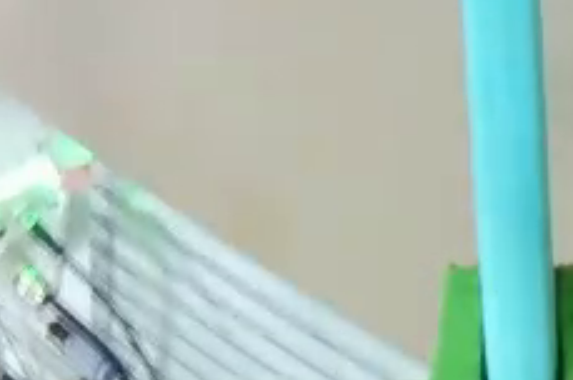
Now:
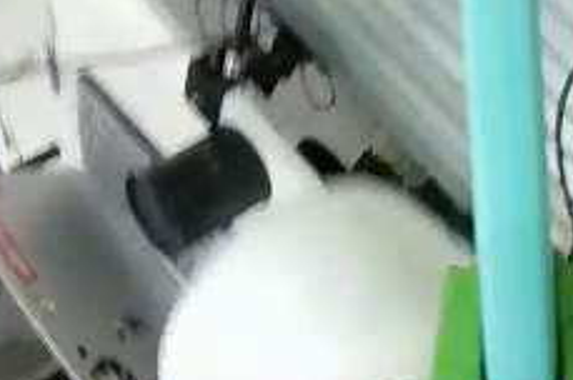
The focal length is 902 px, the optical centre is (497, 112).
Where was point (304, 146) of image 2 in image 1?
out of view
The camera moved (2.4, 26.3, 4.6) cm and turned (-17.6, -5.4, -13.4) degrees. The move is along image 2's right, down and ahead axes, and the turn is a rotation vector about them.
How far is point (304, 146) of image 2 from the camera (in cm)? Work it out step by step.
Match in image 1: out of view, so can't triangulate
Depth by eye ≈ 77.4 cm
